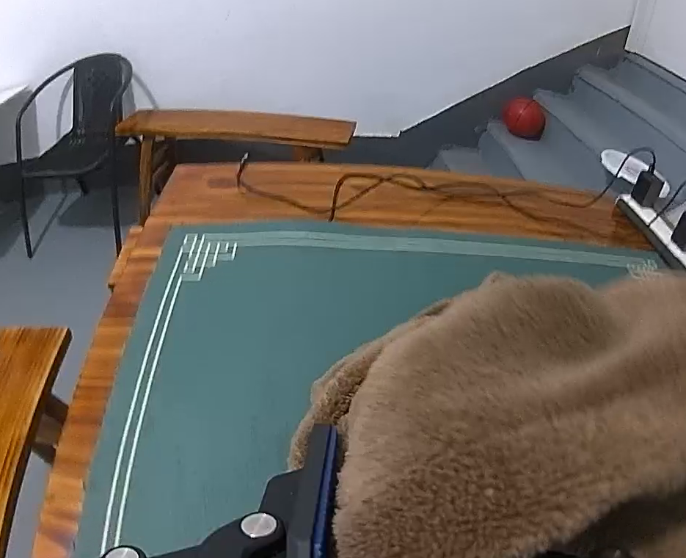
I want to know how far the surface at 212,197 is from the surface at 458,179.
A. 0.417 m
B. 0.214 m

A. 0.417 m

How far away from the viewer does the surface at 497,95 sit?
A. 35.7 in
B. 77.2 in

B. 77.2 in

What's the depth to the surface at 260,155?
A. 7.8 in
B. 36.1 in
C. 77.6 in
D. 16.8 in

C. 77.6 in

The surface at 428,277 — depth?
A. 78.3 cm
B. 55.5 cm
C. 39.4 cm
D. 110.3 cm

B. 55.5 cm

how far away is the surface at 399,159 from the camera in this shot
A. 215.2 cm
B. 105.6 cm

A. 215.2 cm

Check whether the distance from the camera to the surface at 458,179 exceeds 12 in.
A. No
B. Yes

B. Yes

